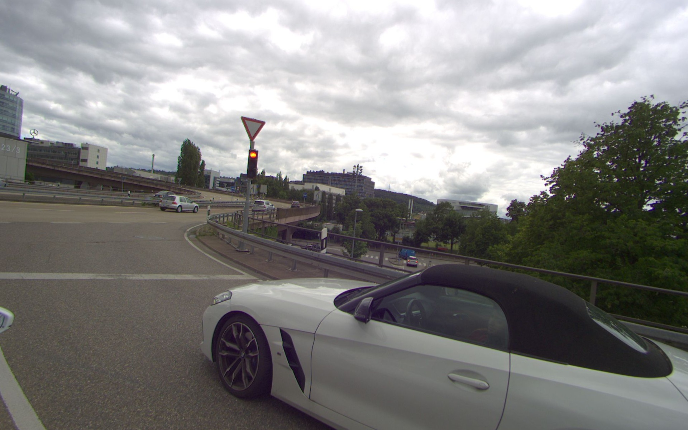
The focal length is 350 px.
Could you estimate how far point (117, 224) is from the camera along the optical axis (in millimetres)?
16822

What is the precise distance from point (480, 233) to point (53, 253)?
5334cm

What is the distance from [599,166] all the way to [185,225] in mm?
21008

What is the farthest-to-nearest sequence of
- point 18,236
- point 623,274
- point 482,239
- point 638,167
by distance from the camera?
point 482,239, point 638,167, point 623,274, point 18,236

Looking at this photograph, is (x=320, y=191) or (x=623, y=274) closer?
(x=623, y=274)

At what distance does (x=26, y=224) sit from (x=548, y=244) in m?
23.7

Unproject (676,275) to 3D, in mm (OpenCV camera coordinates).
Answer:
(10159, 1496, 10855)

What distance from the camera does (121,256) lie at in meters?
8.69

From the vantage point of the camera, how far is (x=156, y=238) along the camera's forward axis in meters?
13.3

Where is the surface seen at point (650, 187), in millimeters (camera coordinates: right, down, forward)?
(12039, -1408, 13965)

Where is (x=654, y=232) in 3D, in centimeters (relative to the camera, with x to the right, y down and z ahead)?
(1104, 25, 1261)

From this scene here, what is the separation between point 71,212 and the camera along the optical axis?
19936mm

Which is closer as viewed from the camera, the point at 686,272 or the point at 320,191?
the point at 686,272

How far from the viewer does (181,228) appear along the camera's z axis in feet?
63.1

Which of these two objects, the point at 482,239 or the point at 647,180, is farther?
the point at 482,239

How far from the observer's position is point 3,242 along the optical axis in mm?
8388

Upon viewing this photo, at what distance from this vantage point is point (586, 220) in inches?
556

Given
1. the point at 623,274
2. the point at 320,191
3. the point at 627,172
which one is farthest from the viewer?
the point at 320,191

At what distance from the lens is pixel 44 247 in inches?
324

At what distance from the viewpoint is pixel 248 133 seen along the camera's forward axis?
38.7 feet

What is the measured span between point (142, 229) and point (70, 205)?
14200 mm

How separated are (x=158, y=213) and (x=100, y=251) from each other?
20.9 m

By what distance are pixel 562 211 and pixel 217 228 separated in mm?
14525
